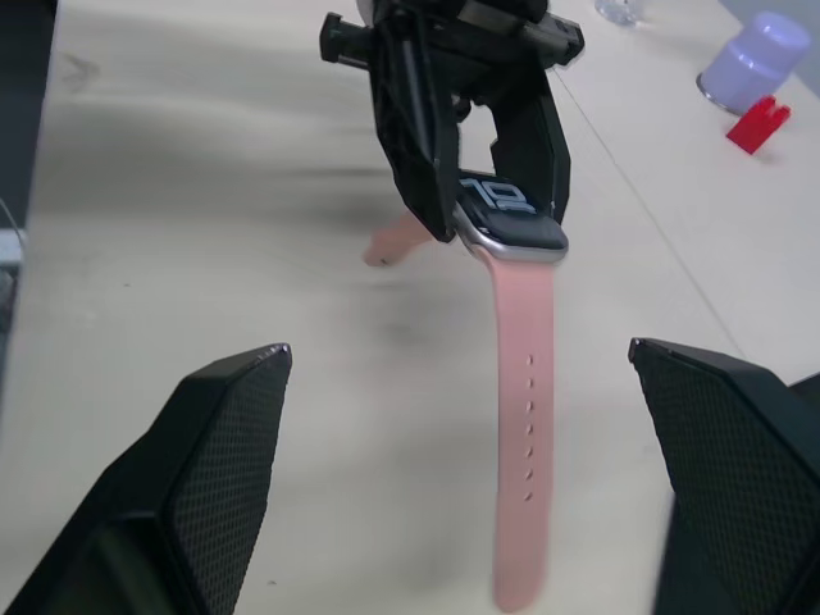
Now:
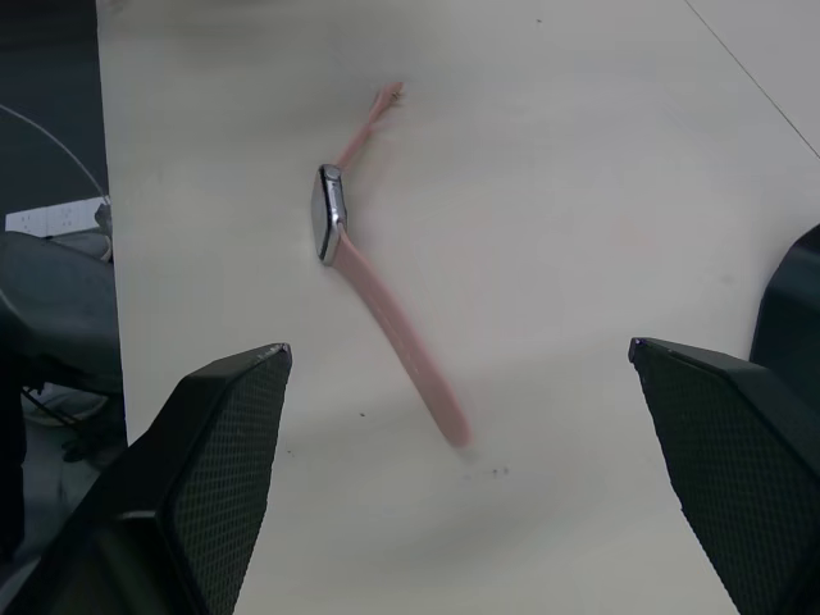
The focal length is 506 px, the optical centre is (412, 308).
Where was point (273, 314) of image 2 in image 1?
hidden
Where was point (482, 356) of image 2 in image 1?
[407, 519]
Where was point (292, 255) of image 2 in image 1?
hidden
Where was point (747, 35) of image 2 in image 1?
[676, 212]
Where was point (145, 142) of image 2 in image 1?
[75, 225]
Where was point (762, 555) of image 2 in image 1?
on the gripper
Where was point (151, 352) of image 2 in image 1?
[26, 482]
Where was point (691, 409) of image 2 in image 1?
on the gripper
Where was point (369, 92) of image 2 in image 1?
[328, 211]
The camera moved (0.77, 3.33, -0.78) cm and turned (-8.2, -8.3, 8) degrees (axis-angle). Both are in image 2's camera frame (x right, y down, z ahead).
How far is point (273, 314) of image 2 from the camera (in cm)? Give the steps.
Match in image 1: hidden, so can't triangulate
Estimated depth ≈ 22.7 cm
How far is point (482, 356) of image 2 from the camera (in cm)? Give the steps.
Match in image 1: (407, 519)
Lens distortion: small
With the camera's turn undone = (407, 519) rotated by (8.2, 8.3, -8) degrees = (503, 434)
Disparity in y = 434 - 356 = 78 px
Pixels from centre = 434 - 308 = 126 px
Depth = (focal length × move down - pixels from centre × move ahead) / disparity = (506 × 3.33 - 126 × (-0.78)) / 78 = (1684.98 - (-98.28)) / 78 = 1783.26 / 78 = 22.9 cm
